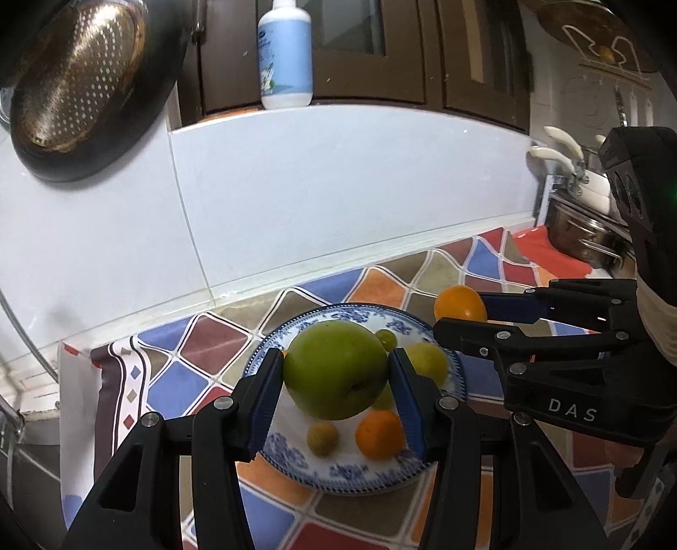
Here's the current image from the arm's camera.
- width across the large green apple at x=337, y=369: 4.7 centimetres
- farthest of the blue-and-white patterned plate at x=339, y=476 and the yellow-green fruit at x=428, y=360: the yellow-green fruit
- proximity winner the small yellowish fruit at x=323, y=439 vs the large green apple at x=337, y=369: the large green apple
